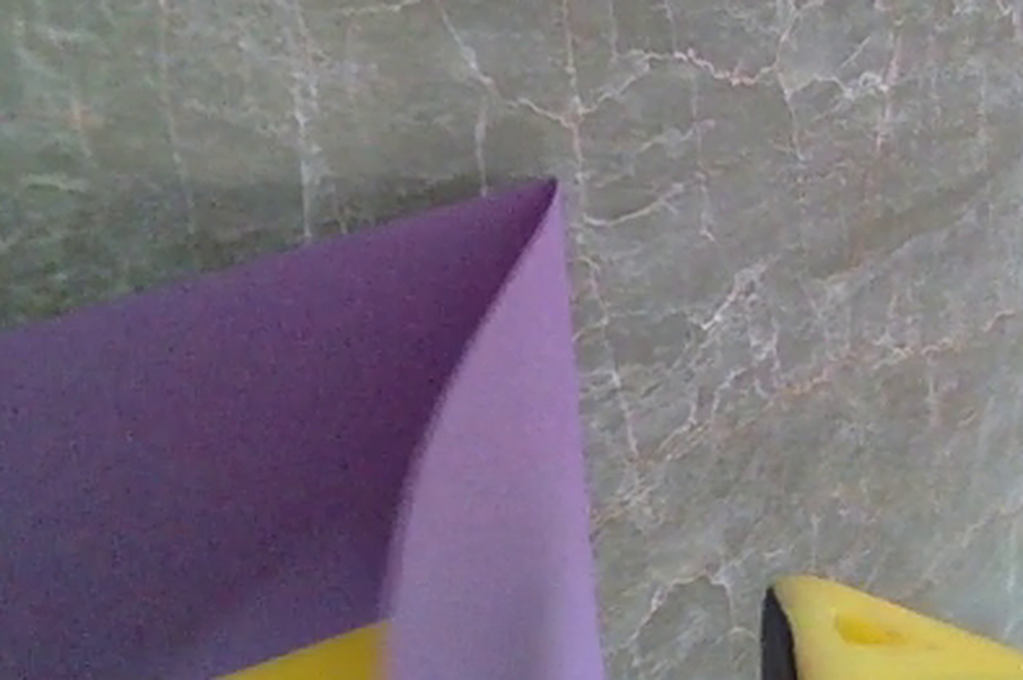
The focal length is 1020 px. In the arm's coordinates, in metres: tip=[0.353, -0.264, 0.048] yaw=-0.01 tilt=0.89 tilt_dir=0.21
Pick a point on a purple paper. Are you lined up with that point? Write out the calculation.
Purple paper: at (118, 502)
Going straight down, the gripper lands at: (422, 515)
Error right in the picture: about -0.032 m
Error up in the picture: about 0.017 m
Picture right, in the arm's axes = (cos(yaw), sin(yaw)) = (cos(-0.01), sin(-0.01)) = (1.000, -0.010)
Picture up, in the arm's axes = (-sin(yaw), cos(yaw)) = (0.010, 1.000)
Move = error right * picture right + error up * picture up = -0.032 * (1.000, -0.010) + 0.017 * (0.010, 1.000) = (-0.032, 0.017) m
New position = tip + move = (0.353, -0.264) + (-0.032, 0.017) = (0.321, -0.247) m
Distance to move = sqrt((-0.032)^2 + 0.017^2) = 0.036 m
Lined up (within 0.02 m)? 0.036 >= 0.02, so no
